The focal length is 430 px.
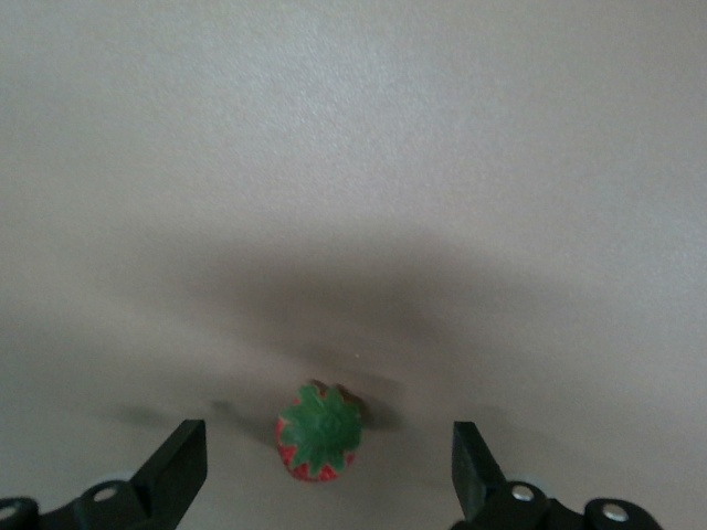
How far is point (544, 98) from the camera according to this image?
14.7 cm

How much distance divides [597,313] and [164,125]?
173mm

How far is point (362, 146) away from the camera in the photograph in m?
0.151

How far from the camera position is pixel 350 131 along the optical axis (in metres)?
0.150

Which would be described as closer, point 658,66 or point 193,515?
point 658,66

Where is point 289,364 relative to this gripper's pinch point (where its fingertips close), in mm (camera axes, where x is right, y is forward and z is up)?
(-15, 1, 26)

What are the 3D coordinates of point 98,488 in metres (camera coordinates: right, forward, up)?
(-0.063, 0.104, -0.054)

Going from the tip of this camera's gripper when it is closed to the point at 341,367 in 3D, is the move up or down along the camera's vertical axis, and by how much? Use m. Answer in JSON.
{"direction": "up", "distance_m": 0.025}

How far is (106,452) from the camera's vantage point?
0.172 meters

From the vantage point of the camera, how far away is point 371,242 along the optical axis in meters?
0.157

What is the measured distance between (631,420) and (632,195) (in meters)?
0.088

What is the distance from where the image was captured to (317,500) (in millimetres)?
175

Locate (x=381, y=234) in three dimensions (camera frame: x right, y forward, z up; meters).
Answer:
(0.009, 0.156, 0.013)

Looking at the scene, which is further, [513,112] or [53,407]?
[53,407]

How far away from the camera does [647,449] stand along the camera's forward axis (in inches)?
6.70

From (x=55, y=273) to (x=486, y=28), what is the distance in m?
0.178

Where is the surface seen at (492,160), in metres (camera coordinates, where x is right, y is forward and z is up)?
(0.048, 0.151, 0.039)

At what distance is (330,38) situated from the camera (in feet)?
0.474

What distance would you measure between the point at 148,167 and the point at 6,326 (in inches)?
3.32

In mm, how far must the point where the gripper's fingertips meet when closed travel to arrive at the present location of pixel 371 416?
17

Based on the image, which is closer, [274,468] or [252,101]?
[252,101]

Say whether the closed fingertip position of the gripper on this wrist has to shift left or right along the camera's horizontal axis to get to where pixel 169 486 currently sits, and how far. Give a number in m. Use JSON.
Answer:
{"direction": "left", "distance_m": 0.043}

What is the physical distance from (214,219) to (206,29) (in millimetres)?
64

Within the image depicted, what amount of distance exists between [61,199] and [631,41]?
0.681 feet

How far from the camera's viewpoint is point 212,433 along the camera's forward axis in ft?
0.558
